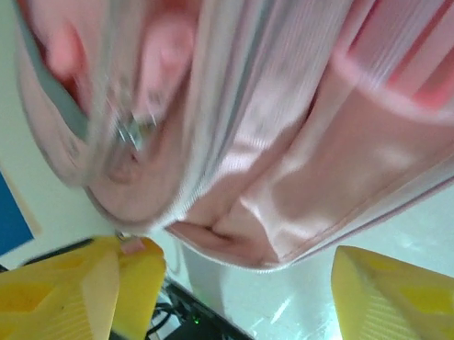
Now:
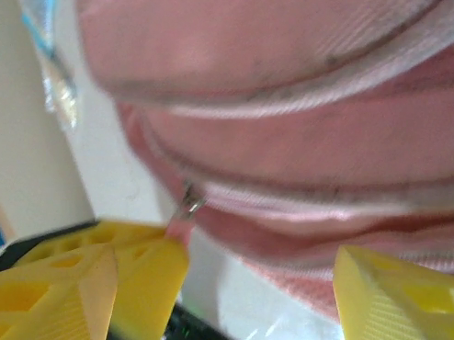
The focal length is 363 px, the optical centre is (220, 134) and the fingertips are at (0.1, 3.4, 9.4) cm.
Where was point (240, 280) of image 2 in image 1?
[238, 277]
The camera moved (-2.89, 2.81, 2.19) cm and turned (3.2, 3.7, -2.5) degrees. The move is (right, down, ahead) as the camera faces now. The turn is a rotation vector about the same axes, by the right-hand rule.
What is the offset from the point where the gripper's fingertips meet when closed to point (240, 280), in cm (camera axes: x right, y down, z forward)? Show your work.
Match in image 1: (238, 277)
Lens distortion: small
Corrected for the turn = (238, 277) rotated by (-3.2, -3.7, 2.5) degrees = (208, 301)
Parallax in x = 208 − 240 = -32 px
Pixels from centre = 208 − 220 = -12 px
Depth = (focal length × move right − pixels from centre × move ahead) / parallax = (363 × (-2.89) − (-12) × 2.19) / (-32) = (-1049.07 − (-26.28)) / (-32) = -1022.79 / (-32) = 32.0 cm
Right of the camera ≈ 1.7 cm
Down from the camera ≈ 13.0 cm
From the fingertips = (right, down, depth) − fingertips = (1.7, 13.0, 32.0) − (0.1, 3.4, 9.4) = (1.6, 9.6, 22.6) cm
If I closed now, would that point be between the fingertips? no
